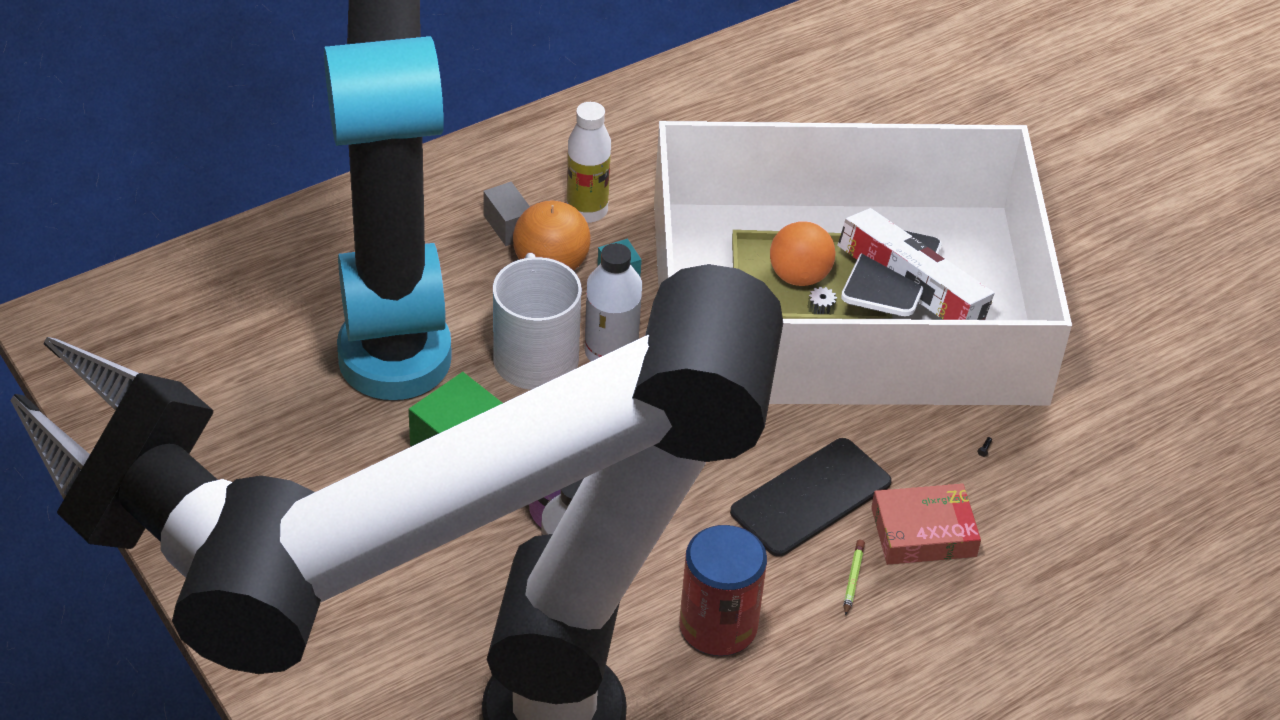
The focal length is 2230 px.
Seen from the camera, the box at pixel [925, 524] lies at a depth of two hundred sixteen centimetres.
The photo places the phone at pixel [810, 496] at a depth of two hundred twenty centimetres.
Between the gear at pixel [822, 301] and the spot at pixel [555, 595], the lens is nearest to the spot at pixel [555, 595].
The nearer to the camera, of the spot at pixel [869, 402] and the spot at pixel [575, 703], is the spot at pixel [575, 703].
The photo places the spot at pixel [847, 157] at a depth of two hundred forty-four centimetres.
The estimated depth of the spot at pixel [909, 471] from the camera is two hundred twenty-four centimetres.
